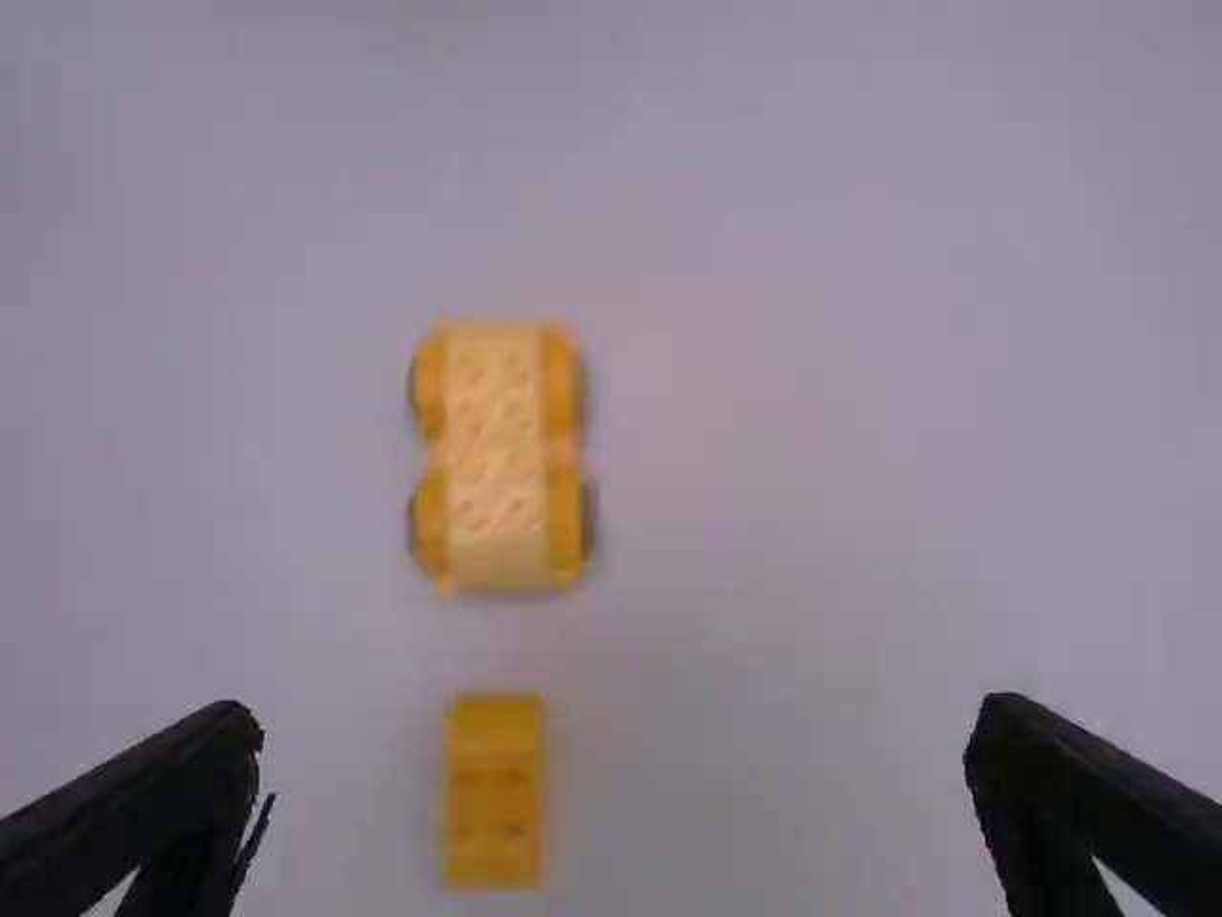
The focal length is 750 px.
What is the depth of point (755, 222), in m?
0.293
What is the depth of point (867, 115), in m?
0.302
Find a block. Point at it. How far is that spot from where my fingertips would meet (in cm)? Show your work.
Where the fingertips would meet: pixel (618, 742), depth: about 9.5 cm
Block: pixel (493, 831), depth: about 23.2 cm
Ahead = object depth - fingertip depth = 23.2 - 9.5 = 13.7 cm
Right of the fingertips: about -3.8 cm
Down from the fingertips: about 7.9 cm
Distance = sqrt(ahead^2 + right^2 + down^2) = sqrt(13.7^2 + (-3.8)^2 + 7.9^2) = 16.3 cm
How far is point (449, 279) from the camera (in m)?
0.283
